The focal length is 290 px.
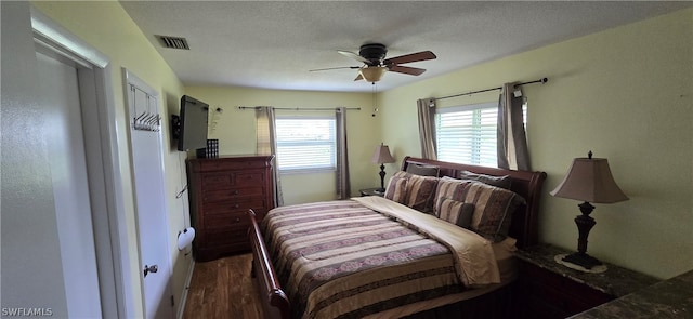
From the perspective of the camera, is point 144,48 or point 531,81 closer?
point 144,48

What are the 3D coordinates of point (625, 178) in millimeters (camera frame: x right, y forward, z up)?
(1919, 2008, -134)

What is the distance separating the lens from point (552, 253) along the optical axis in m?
2.28

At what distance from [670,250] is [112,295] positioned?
10.2 ft

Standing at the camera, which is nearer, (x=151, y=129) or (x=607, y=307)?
(x=607, y=307)

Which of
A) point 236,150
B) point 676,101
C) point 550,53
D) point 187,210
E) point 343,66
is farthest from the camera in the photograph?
point 236,150

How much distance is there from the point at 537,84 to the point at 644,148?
90cm

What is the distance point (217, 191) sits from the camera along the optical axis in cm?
372

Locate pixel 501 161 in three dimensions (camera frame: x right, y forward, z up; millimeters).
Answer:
(1501, 2818, -21)

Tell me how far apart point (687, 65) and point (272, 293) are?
2.72m

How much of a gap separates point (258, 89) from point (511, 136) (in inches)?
130

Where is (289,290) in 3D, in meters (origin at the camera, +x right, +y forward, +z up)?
(-0.38, 1.94, -0.87)

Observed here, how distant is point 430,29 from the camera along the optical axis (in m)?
1.95

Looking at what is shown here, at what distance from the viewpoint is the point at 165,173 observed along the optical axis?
2336mm

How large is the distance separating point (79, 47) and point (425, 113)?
3358mm

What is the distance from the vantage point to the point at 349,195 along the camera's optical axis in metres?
4.83

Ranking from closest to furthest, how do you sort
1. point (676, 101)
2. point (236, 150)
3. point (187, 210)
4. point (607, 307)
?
1. point (607, 307)
2. point (676, 101)
3. point (187, 210)
4. point (236, 150)

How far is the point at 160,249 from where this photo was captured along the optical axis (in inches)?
82.9

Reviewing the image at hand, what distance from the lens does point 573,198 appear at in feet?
6.34

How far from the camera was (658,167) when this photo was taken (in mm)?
1841

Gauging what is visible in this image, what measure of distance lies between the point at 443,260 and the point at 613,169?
137 centimetres

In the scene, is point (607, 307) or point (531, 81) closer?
point (607, 307)

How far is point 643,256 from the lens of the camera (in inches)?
76.3
